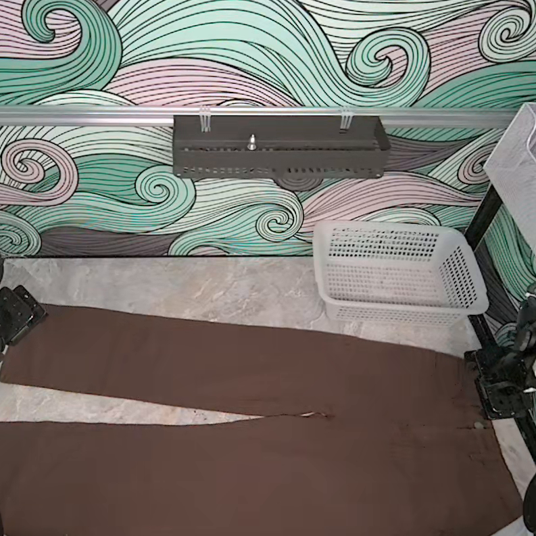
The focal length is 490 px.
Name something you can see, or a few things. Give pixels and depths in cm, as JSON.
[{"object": "white plastic laundry basket", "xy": [366, 274], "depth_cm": 121.6}]
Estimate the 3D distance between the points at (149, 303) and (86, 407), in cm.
30.2
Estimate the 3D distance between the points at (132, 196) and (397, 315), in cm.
65.8
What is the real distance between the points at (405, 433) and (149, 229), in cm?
73.9
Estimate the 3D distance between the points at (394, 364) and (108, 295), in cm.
66.3
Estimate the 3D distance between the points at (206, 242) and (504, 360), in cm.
71.8
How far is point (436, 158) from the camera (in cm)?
108.7
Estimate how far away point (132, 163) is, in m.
1.093
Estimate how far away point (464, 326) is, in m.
1.116
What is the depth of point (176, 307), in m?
1.152
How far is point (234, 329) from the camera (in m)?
1.117
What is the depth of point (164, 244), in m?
1.258
